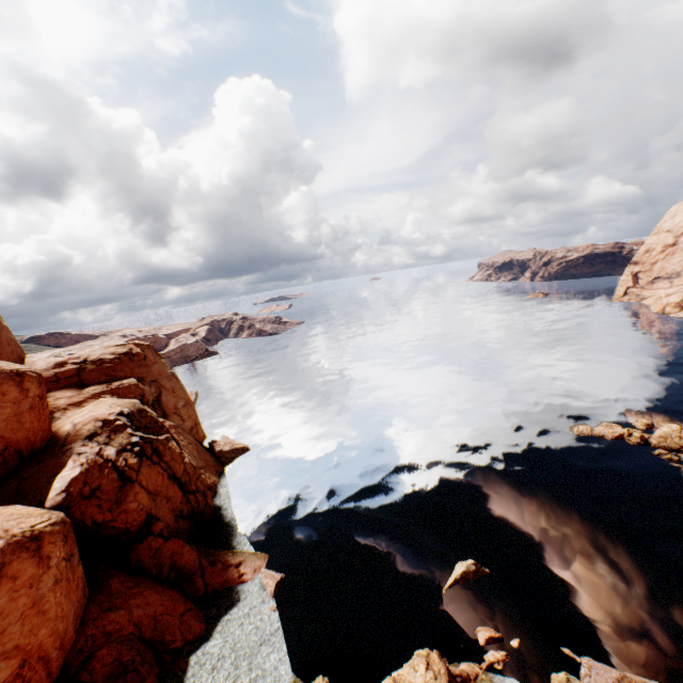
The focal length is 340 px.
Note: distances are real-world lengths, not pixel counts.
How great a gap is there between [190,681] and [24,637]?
10.1 m

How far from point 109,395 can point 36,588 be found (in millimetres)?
28943

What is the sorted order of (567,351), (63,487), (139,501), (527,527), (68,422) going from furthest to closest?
1. (567,351)
2. (68,422)
3. (527,527)
4. (139,501)
5. (63,487)

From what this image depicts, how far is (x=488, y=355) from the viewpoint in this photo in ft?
258

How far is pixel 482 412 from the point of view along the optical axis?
53719 mm

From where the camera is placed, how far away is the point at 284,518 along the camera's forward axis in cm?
3797

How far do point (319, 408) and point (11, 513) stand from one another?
1852 inches

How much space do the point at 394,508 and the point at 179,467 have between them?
23276 mm

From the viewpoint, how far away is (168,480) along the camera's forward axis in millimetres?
33875

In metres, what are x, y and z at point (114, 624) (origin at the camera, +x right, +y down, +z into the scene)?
(-15.02, 18.77, 22.62)

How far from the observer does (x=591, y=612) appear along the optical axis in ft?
78.5

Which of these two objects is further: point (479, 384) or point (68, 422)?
point (479, 384)

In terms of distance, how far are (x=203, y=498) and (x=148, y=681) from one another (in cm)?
1827

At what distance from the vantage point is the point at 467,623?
80.3 ft

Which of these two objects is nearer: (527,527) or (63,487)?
(63,487)

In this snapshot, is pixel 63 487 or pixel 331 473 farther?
pixel 331 473

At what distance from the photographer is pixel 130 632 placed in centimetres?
2252

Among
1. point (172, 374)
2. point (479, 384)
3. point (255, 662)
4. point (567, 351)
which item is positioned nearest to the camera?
point (255, 662)

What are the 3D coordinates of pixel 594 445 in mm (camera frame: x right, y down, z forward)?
(30754, 12625, 41438)

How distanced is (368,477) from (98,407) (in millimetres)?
31038

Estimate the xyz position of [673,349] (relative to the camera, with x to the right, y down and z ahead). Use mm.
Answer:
(63395, 1526, 65125)

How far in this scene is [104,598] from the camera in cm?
2380

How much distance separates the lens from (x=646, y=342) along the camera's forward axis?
7119 centimetres
